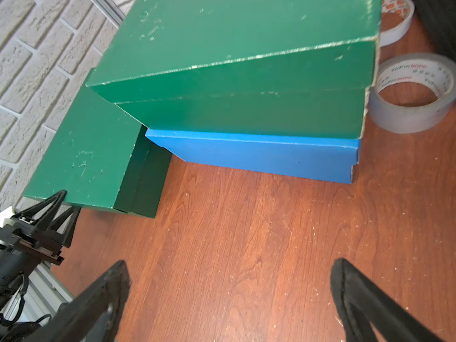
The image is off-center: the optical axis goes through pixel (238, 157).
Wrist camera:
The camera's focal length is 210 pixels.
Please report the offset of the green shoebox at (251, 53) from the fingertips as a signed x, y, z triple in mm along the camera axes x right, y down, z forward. (13, -124, 65)
